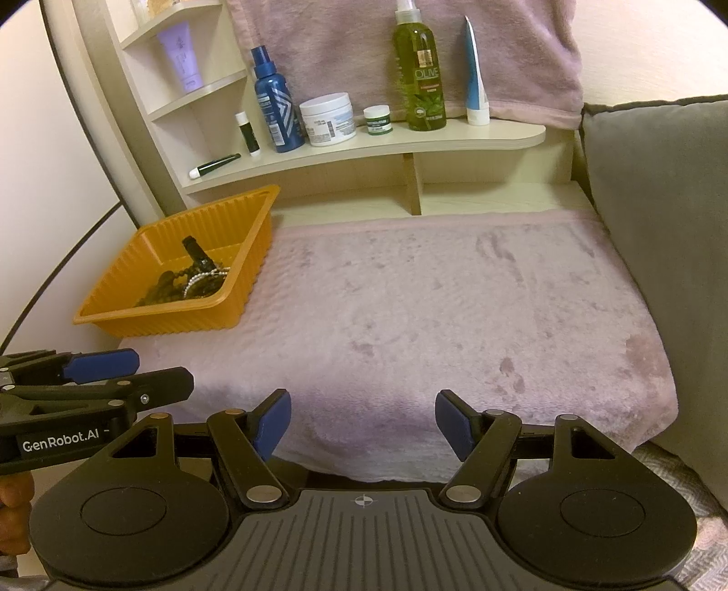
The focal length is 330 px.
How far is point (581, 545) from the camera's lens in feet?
0.12

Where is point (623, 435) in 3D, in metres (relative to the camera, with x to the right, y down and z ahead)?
(0.212, 0.099, 0.200)

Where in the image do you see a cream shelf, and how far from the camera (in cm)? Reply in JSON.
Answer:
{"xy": [364, 146], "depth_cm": 36.1}

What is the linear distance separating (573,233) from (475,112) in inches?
7.23

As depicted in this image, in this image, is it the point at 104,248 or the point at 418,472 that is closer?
the point at 418,472

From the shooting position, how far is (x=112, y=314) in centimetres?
32.3

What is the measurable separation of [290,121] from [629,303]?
44.4 cm

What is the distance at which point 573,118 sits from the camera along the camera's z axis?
1.049ft

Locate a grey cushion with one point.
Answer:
[659,227]

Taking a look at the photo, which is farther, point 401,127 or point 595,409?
point 401,127

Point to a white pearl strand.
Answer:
(194,279)

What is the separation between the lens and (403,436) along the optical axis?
0.791ft

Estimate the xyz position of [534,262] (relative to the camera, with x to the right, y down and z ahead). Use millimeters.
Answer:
(177, -52, 313)

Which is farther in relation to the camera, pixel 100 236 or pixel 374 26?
pixel 100 236

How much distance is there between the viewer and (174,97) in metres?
0.38

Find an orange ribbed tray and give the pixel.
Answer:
(247, 273)

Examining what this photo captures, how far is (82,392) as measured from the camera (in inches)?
4.46

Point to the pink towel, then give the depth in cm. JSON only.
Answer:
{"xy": [432, 309], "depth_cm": 30.2}

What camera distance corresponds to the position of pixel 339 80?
363 millimetres

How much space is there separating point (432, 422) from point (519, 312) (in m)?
0.13

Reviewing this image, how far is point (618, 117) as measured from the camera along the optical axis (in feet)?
0.81

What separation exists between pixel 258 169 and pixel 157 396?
0.34 meters

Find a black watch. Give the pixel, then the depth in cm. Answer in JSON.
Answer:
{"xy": [195, 254], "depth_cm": 38.4}
